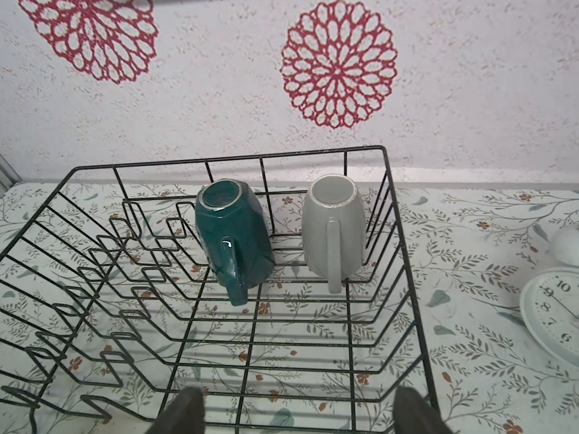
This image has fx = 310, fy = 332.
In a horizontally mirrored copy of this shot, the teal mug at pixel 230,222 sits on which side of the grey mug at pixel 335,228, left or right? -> right
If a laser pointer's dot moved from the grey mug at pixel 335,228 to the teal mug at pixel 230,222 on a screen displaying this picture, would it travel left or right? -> left
